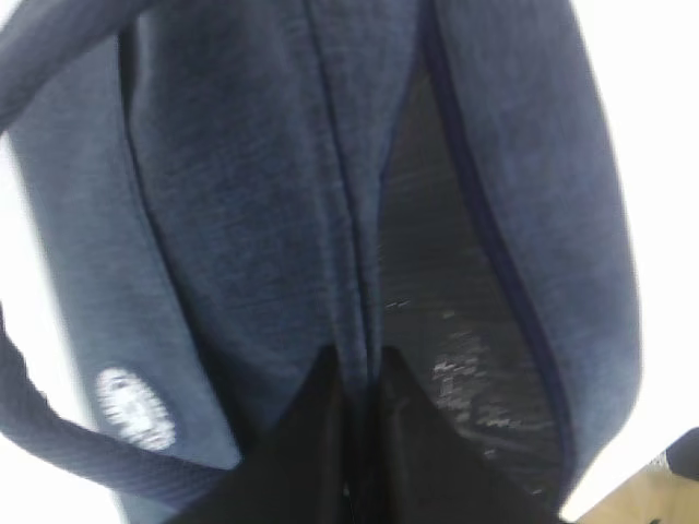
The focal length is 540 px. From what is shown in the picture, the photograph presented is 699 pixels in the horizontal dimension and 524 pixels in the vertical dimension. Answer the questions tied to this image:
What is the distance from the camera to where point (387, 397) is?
9.4 cm

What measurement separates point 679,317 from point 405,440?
478 mm

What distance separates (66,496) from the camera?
0.268 meters

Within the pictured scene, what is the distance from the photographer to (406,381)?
3.90 inches

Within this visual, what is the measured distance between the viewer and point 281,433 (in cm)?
8.2

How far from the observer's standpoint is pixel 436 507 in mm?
64

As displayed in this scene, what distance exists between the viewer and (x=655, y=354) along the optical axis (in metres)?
0.452

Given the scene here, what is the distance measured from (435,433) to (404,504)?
0.019m

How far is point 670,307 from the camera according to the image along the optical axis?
1.522 feet

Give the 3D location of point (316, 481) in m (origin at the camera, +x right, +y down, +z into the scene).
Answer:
(-0.004, 0.031, 0.070)

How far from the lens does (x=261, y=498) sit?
6.5 cm

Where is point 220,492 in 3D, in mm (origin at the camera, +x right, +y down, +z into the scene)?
(-16, 31, 68)

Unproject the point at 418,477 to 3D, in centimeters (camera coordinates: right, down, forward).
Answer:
(0.9, 3.1, 7.1)

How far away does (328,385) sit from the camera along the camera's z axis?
9.7cm
